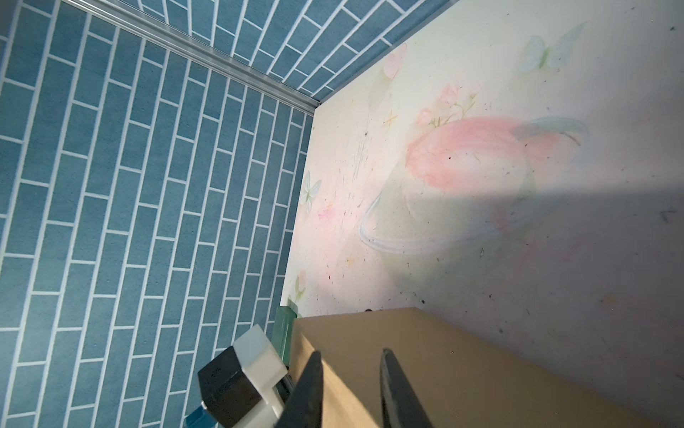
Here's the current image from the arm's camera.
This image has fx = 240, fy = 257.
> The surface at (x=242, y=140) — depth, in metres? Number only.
0.622
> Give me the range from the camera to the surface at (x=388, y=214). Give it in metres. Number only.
0.344
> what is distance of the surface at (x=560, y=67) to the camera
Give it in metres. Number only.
0.200
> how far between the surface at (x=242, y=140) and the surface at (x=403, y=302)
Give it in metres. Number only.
0.557
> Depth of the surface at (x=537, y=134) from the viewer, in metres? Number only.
0.205
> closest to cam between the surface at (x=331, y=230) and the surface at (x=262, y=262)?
surface at (x=331, y=230)
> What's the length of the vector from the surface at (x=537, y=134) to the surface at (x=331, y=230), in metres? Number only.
0.340
